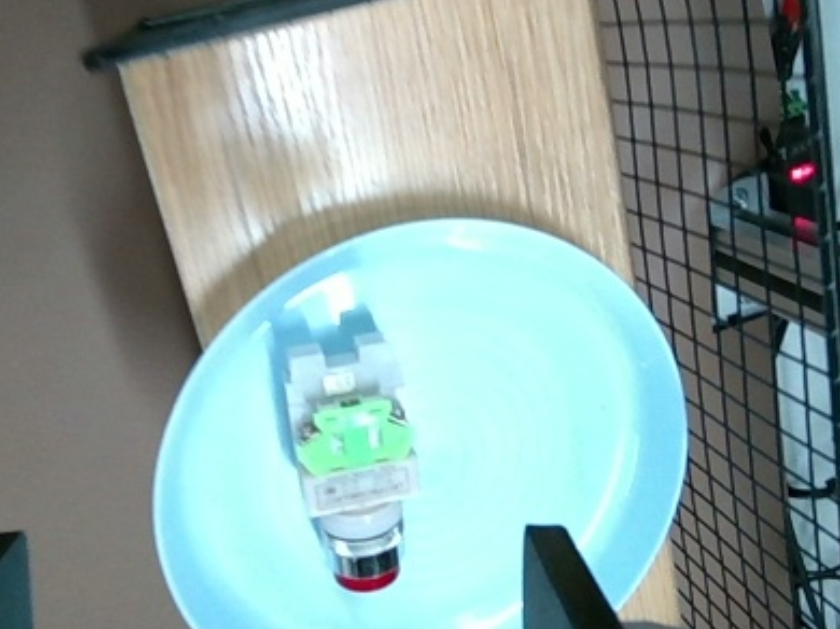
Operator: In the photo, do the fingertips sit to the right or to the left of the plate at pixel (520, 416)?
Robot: Left.
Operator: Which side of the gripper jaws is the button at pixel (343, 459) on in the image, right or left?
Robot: Right.
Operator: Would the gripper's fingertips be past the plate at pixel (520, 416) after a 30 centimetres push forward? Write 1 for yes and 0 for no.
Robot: 1
